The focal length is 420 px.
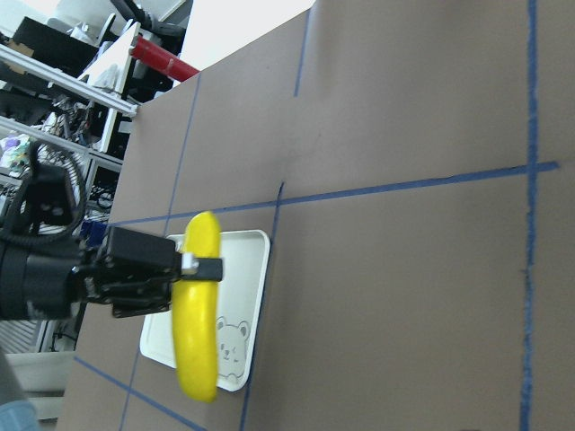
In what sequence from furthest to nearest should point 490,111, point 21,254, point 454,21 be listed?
point 454,21, point 490,111, point 21,254

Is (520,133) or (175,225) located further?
(175,225)

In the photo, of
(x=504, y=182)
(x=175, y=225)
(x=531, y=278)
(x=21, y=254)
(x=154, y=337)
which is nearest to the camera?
(x=21, y=254)

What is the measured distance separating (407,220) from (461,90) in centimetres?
17.8

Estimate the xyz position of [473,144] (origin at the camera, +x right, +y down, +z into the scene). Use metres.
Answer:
(0.221, -0.083, 0.495)

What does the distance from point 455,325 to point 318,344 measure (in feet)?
0.661

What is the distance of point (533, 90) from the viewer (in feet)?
1.512

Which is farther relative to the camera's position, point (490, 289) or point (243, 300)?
point (243, 300)

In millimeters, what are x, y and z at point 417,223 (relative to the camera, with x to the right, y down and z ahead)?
(162, 11, 522)

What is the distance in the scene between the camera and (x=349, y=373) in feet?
1.755

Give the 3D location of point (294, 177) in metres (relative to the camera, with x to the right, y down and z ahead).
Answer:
(0.010, -0.063, 0.717)

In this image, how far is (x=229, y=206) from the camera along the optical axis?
2.751ft

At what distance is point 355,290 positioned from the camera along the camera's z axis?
0.562 metres

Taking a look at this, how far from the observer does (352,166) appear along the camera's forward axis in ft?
2.056

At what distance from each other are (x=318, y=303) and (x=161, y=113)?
0.868 meters

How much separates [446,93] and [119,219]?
1.020 meters

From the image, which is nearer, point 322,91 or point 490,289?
point 490,289

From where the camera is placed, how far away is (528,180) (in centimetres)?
44.0

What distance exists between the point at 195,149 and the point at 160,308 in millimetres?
648

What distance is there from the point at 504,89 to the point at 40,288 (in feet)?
1.733

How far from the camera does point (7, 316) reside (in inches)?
14.35

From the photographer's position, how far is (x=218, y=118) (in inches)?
38.17

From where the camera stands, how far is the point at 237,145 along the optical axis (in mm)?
878
